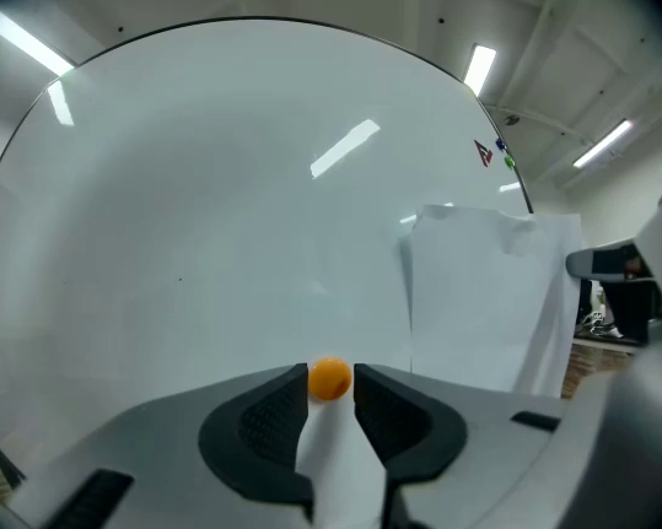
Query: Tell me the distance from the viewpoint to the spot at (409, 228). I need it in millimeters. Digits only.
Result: 155
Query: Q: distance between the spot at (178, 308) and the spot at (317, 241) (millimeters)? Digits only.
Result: 105
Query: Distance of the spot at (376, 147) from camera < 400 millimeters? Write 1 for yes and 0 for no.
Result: 1
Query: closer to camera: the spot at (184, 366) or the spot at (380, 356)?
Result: spot at (184, 366)
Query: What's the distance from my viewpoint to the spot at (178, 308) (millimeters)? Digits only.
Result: 98
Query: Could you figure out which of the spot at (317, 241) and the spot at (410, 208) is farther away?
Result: spot at (410, 208)
